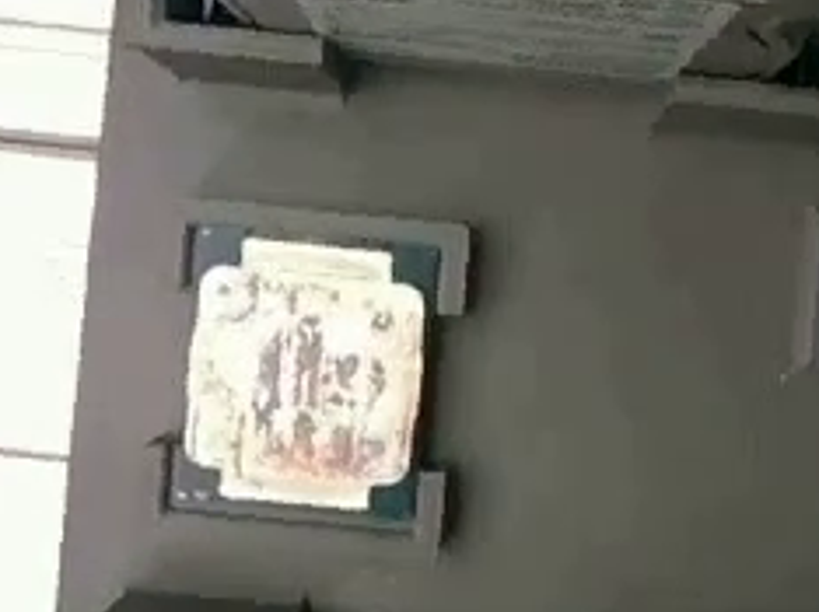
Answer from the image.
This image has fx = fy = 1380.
the processor chip width, estimated - 4.3 cm
the processor chip distance from viewpoint - 25.8 cm
